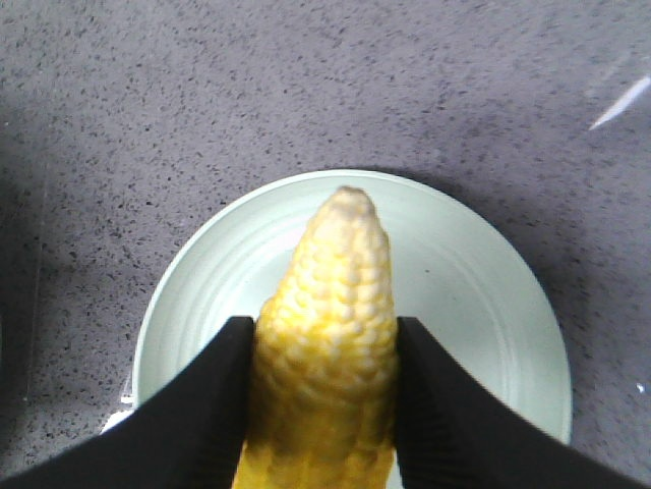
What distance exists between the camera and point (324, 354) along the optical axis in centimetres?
10.8

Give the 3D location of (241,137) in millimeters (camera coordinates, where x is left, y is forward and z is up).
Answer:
(45, 278, 51)

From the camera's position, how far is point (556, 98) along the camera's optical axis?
0.270m

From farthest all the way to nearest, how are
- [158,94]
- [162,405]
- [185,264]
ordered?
1. [158,94]
2. [185,264]
3. [162,405]

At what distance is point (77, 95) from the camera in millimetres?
294

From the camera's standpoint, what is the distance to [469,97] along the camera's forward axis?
0.271 meters

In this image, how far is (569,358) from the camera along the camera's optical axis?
253 mm

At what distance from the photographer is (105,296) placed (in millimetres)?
275

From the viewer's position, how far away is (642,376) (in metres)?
0.248

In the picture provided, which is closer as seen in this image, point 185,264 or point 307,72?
point 185,264

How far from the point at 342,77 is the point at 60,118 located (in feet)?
0.534

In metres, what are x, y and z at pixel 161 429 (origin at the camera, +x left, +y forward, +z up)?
(0.023, 0.072, -0.028)

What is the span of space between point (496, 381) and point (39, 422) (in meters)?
0.235

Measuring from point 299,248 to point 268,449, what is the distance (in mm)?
46

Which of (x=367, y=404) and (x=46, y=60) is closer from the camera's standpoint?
(x=367, y=404)

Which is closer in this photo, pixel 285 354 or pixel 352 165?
pixel 285 354

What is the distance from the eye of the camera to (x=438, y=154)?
0.266 m

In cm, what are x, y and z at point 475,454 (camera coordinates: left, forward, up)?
(-2.0, 6.7, -3.0)

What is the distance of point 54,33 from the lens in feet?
0.990

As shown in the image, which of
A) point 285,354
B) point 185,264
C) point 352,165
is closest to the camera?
point 285,354

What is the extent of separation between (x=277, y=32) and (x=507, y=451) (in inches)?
10.46

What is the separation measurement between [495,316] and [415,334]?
0.480ft

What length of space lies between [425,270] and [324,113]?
10.0 cm
